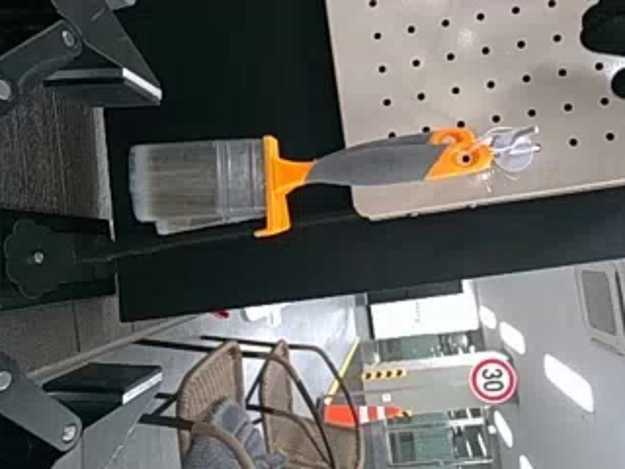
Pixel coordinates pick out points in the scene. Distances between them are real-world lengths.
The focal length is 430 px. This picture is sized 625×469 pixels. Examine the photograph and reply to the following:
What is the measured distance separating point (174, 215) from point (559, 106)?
11.96 inches

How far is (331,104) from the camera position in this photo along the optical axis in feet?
1.318

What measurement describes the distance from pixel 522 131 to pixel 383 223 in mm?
139

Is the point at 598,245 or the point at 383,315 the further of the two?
the point at 383,315

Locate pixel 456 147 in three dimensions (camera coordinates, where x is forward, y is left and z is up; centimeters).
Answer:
(25.1, -8.8, 5.3)

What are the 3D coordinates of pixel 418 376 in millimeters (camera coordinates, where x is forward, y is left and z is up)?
(3575, -917, -1219)

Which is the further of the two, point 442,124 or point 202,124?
point 202,124

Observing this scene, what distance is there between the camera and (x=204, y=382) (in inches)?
48.71

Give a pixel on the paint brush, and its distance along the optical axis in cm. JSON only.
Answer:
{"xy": [364, 165], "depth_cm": 26.0}

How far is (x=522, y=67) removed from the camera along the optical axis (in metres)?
0.330

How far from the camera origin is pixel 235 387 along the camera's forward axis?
4.666ft

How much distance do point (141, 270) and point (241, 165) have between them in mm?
224

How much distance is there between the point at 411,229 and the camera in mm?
377

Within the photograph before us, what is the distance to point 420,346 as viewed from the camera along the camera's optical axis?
4001mm

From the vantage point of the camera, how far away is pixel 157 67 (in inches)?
17.59

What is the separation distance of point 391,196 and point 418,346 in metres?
3.940

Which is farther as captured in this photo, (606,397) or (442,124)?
(606,397)

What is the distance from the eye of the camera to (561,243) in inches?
13.79
